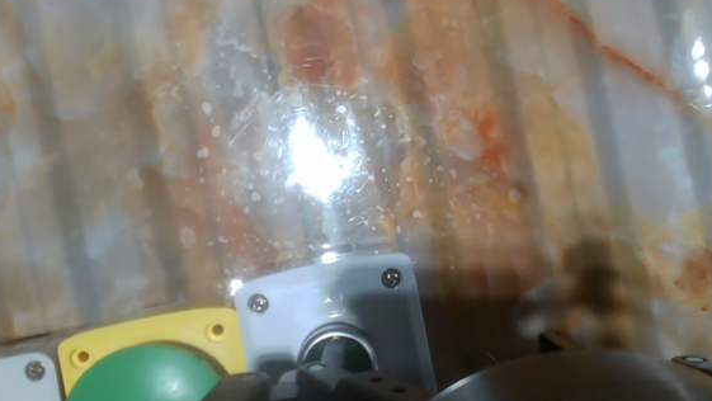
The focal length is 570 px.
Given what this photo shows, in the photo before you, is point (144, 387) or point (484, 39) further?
point (484, 39)

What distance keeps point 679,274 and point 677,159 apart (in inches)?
2.32

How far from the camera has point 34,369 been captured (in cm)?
21.5

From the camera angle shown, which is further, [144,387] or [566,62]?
[566,62]

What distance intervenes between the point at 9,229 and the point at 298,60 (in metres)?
0.167

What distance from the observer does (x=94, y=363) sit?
20.1 cm

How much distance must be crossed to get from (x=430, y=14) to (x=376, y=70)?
1.56 inches

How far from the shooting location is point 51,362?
8.51 inches

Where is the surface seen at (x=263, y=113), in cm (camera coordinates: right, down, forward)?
(-4.7, -4.4, 29.0)

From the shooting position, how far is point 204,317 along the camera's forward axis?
0.222 m

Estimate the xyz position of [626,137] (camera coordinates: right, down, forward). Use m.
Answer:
(0.138, -0.032, 0.297)

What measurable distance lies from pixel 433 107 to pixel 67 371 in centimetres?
20.2

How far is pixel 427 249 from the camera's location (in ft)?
0.955

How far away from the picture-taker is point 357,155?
0.955 feet

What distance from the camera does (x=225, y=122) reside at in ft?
0.948

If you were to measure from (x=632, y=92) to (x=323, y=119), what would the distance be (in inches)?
6.24

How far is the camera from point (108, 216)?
0.936ft

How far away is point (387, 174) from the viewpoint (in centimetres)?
29.1

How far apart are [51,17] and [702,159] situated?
1.105 feet

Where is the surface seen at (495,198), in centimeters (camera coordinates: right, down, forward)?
(7.1, -0.1, 29.3)
